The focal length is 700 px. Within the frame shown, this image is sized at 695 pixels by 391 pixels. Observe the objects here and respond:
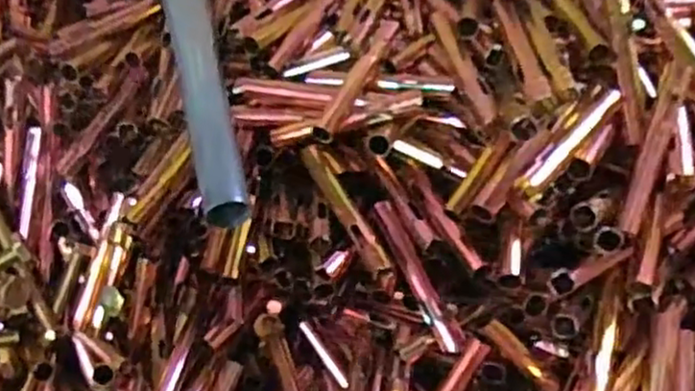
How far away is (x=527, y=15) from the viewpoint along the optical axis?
38.5 cm

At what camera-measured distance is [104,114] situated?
0.404 m

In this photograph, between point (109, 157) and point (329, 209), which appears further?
point (109, 157)

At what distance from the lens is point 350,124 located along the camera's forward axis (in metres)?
0.381

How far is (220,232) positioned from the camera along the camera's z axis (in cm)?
37.3

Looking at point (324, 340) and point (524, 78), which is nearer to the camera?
point (524, 78)

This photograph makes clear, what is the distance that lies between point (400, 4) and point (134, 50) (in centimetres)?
15.8

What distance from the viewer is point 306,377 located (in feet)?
1.265

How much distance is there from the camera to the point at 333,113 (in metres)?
0.369

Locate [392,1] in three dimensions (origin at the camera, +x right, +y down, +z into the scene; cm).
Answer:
(2.4, -11.0, 41.6)

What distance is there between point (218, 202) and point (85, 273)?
116 mm

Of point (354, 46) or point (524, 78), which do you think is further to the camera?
point (354, 46)

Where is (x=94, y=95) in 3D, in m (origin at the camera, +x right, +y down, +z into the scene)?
(-0.150, -0.059, 0.407)

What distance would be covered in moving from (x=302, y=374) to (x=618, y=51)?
0.230 m

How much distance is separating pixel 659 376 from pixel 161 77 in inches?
12.15

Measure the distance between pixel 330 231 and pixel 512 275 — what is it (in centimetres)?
9.0

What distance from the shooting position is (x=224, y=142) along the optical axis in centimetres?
35.3

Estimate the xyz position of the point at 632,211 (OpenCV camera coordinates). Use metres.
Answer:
(0.128, 0.008, 0.337)

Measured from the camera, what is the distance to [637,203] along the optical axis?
33.7cm

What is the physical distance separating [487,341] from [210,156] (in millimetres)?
160

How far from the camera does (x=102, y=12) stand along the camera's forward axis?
438mm
